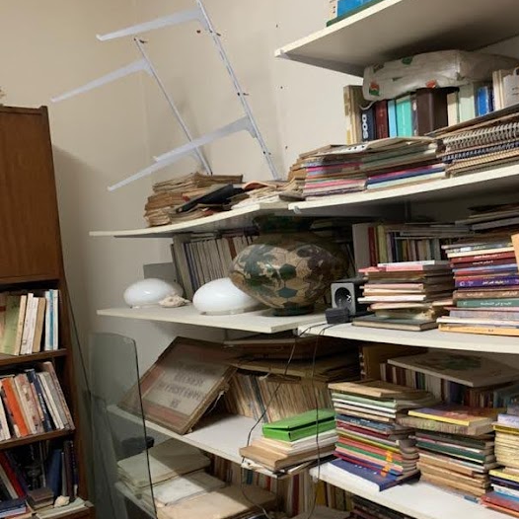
What is the direct line distance between the ceramic vase with floral pattern at <288, 265> and the wooden shelf at <217, 320>?
The Euclidean distance from the ceramic vase with floral pattern at <288, 265> to the wooden shelf at <217, 320> measures 0.34 m.
Please identify which of the wooden shelf at <217, 320> and pixel <44, 247> is nearest the camera.
The nearer to the camera, of the wooden shelf at <217, 320> and pixel <44, 247>, is the wooden shelf at <217, 320>.
the green book cover at <300, 425> vs pixel <31, 383>, which is further away
Of the green book cover at <300, 425> and pixel <31, 383>, the camera is farther from pixel <31, 383>.
What's the distance to the ceramic vase with floral pattern at <288, 265> from the camera position?
Along the camera's viewing axis, the ceramic vase with floral pattern at <288, 265> is 2.25 m out.
